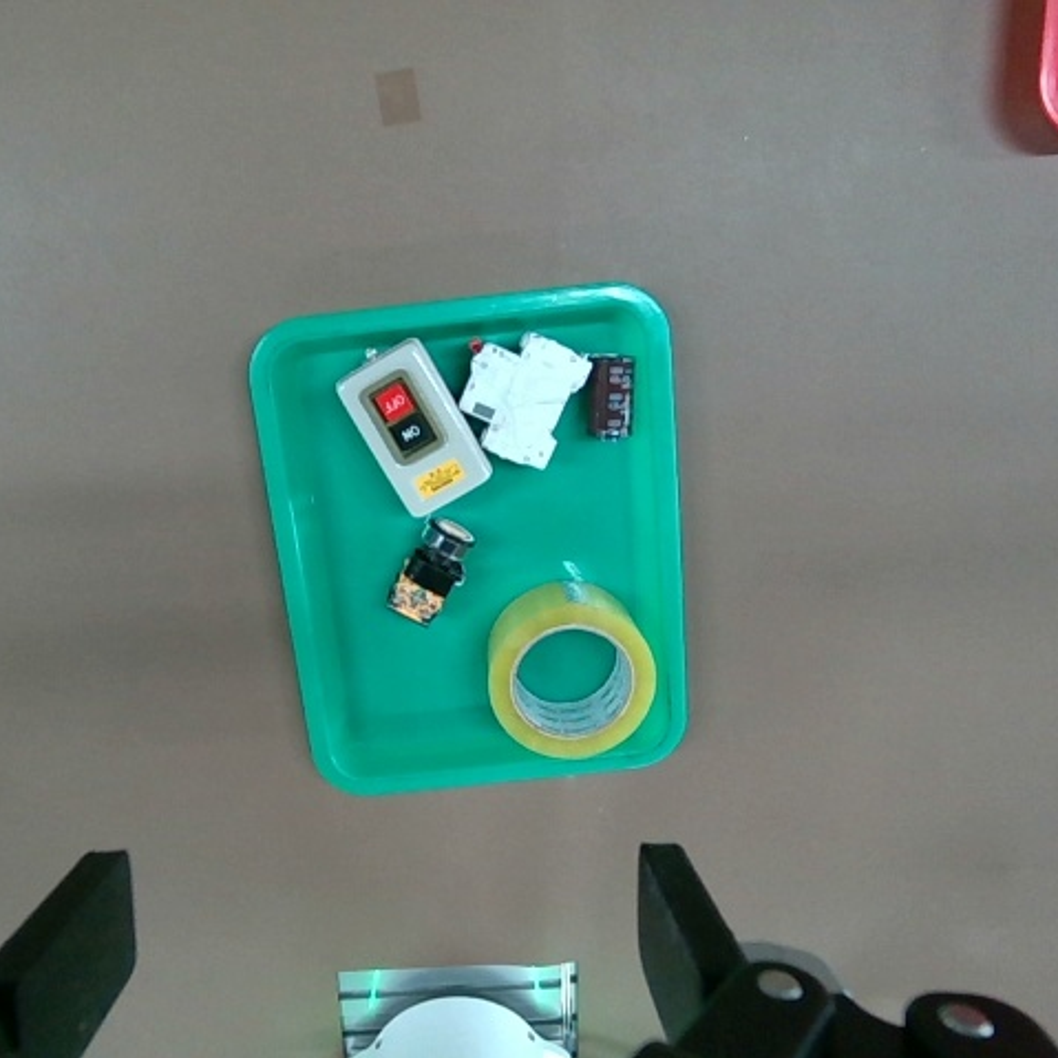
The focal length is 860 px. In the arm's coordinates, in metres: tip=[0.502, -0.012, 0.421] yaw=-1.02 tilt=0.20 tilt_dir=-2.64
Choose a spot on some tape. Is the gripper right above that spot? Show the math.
Tape: at (582, 727)
Going straight down, the gripper lands at: (432, 468)
Offset right in the image ≈ 0.099 m
Offset up in the image ≈ -0.184 m
Image right, in the arm's axes = (cos(yaw), sin(yaw)) = (cos(-1.02), sin(-1.02)) = (0.523, -0.852)
Image up, in the arm's axes = (-sin(yaw), cos(yaw)) = (0.852, 0.523)
Move = offset right * image right + offset up * image up = 0.099 * (0.523, -0.852) + (-0.184) * (0.852, 0.523) = (-0.105, -0.181) m
New position = tip + move = (0.502, -0.012) + (-0.105, -0.181) = (0.397, -0.193) m
Distance to move = sqrt((-0.105)^2 + (-0.181)^2) = 0.209 m
Lined up (within 0.02 m)? 0.209 >= 0.02, so no
